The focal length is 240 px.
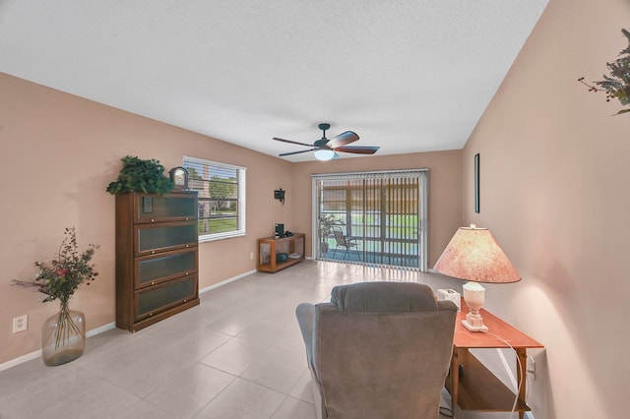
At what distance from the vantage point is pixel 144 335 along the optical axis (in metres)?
2.59

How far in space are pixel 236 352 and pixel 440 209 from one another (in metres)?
4.53

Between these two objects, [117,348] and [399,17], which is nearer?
[399,17]

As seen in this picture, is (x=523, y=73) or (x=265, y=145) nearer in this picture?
(x=523, y=73)

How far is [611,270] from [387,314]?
0.86m

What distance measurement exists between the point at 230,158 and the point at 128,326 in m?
2.84

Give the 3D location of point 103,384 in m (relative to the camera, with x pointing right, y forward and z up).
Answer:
(-1.65, 1.90, -1.37)

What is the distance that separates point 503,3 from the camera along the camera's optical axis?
136 cm

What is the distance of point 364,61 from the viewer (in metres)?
1.91

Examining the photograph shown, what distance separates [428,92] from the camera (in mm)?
2457

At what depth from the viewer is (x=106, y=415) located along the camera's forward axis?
1620 mm

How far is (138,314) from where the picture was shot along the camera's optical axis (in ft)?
8.95

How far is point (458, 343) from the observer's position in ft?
4.70

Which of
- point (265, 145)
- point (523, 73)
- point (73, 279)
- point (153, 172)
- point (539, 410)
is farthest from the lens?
point (265, 145)

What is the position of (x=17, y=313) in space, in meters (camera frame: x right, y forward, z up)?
(-2.61, 2.13, -0.91)

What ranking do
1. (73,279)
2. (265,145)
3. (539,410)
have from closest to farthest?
(539,410)
(73,279)
(265,145)

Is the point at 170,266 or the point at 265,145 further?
the point at 265,145

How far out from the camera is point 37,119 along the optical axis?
2.25m

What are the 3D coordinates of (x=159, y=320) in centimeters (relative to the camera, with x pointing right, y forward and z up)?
(-185, 290, -132)

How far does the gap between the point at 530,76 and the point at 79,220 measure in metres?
4.12

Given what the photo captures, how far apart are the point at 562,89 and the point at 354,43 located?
4.00 ft

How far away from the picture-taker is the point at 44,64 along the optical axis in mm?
1956

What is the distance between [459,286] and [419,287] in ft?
11.8
